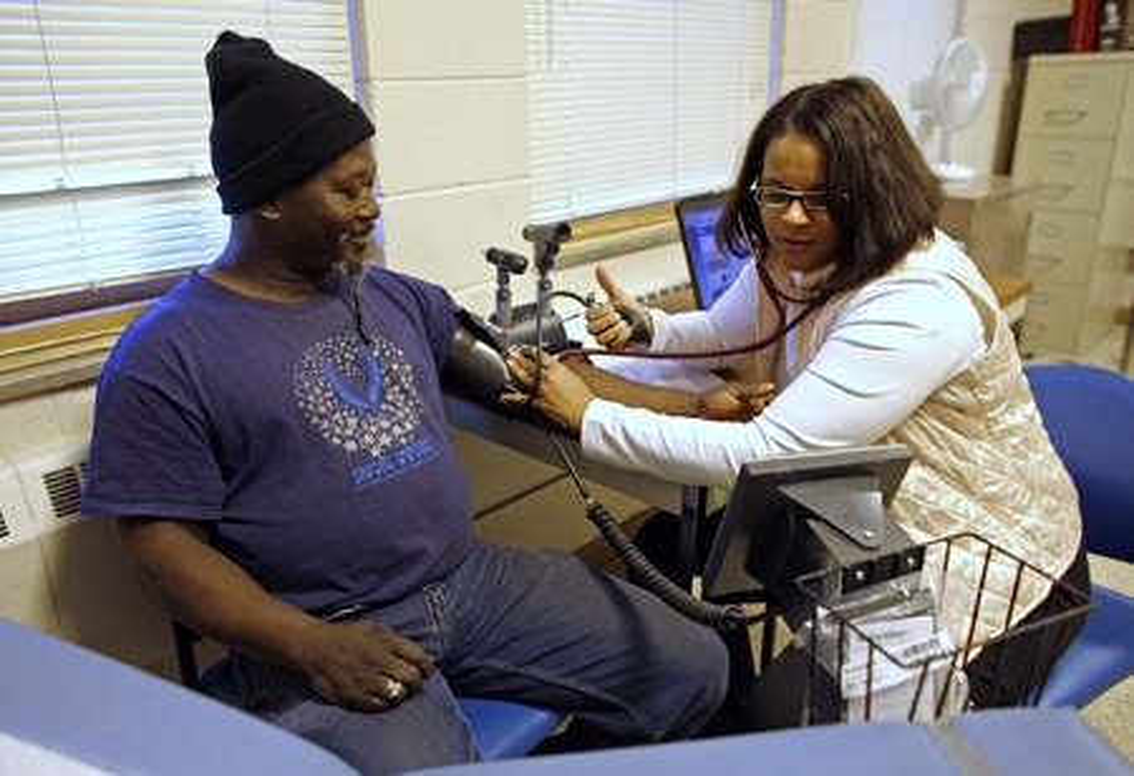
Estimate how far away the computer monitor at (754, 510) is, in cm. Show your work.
Opposite edges: (701, 599), (902, 446)
Physical span ≈ 19.7 cm
Span in pixels = √((902 - 701)² + (599 - 446)²) = 253 px
Focal length ≈ 830 px
Distance from the camera = focal length · physical span / span in pixels = 830 · 19.7 / 253 = 64.6 cm
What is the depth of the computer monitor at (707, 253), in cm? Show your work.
Opposite edges: (683, 198), (708, 308)
Physical span ≈ 25.3 cm
Span in pixels = √((708 - 683)² + (308 - 198)²) = 113 px
Distance from the camera = focal length · physical span / span in pixels = 830 · 25.3 / 113 = 185.8 cm
